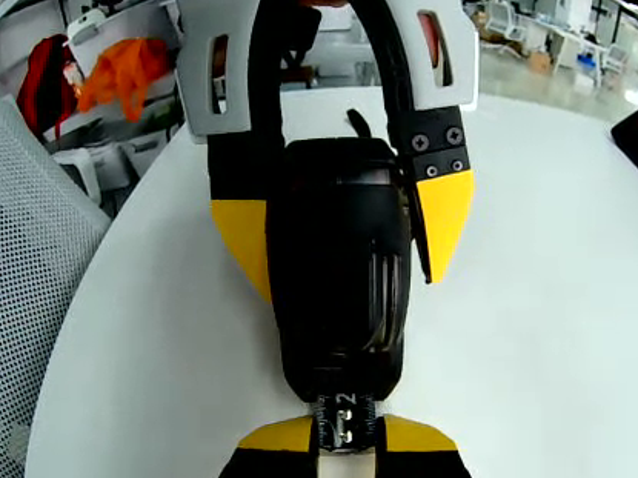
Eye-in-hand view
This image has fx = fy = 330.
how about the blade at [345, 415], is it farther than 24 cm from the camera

No

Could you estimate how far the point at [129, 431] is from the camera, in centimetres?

12.4 cm

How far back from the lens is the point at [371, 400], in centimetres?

11.7 cm

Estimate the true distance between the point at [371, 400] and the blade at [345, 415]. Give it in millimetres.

12 mm

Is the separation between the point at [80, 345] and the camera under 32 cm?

Yes

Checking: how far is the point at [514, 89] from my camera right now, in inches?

86.6 in

